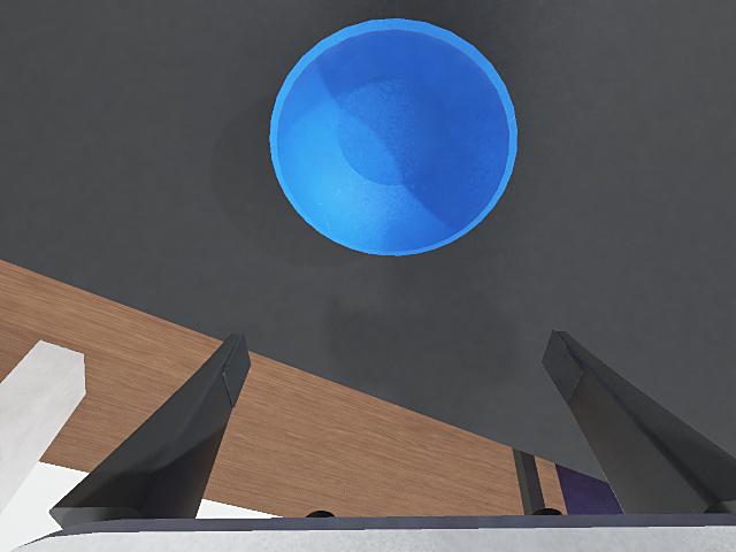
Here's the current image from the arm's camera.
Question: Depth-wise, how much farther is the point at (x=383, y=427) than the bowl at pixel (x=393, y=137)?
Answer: 1743 millimeters

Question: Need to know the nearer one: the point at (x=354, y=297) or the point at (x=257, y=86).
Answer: the point at (x=257, y=86)

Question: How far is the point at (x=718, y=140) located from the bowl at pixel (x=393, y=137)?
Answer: 153 millimeters

